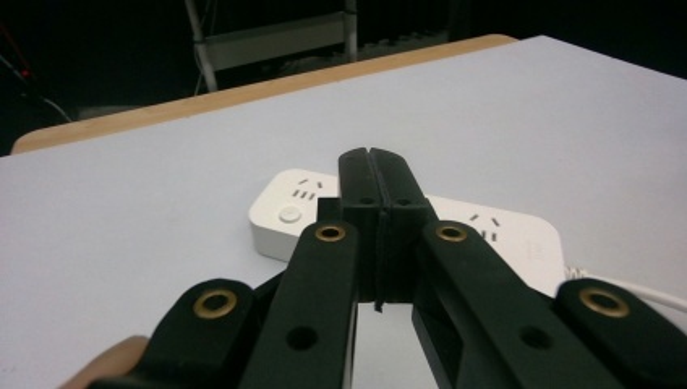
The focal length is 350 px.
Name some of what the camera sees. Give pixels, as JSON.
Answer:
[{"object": "strip", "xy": [488, 232]}]

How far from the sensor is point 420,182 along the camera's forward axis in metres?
0.321

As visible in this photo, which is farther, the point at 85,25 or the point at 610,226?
the point at 85,25

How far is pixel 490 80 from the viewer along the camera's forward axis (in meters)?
0.491

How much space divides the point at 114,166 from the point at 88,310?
18.0 cm

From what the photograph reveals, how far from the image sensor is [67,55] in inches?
64.70

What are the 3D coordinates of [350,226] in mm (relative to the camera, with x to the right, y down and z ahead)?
(2, 7, 80)

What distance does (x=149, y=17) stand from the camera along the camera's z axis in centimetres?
167.4

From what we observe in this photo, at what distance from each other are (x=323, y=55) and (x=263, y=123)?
1834mm

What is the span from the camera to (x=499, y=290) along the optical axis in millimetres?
61

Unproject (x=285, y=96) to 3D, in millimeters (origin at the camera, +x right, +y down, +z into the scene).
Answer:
(-77, -131, 470)

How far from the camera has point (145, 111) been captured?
0.493 m

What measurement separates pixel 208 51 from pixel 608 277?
1.828 metres

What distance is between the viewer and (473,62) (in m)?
0.542

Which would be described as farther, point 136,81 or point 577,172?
point 136,81

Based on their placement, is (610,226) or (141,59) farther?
(141,59)

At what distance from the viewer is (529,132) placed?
0.383 m

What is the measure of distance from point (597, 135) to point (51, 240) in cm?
52.3
